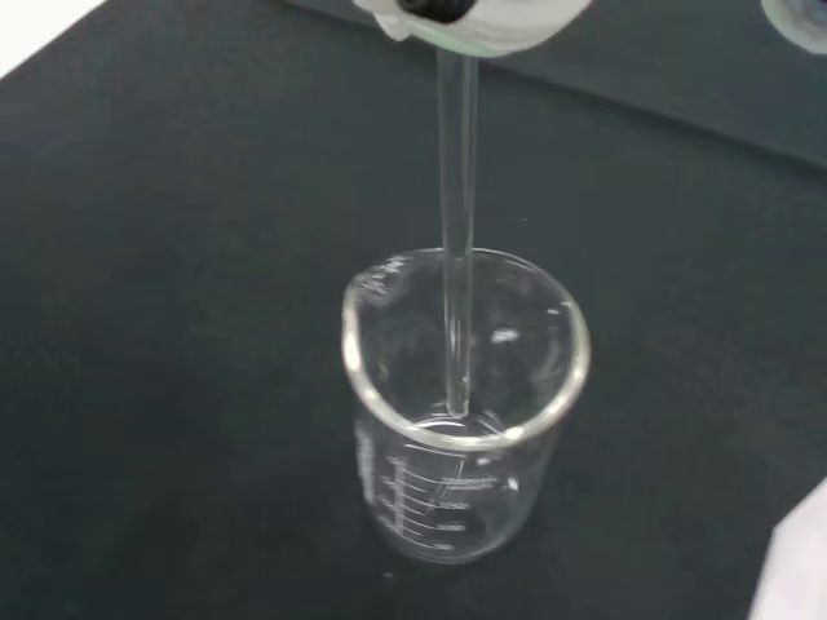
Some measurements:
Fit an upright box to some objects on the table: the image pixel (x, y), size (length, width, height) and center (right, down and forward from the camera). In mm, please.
clear glass beaker: [442, 487]; [67, 65, 98]; [13, 38, 259] mm

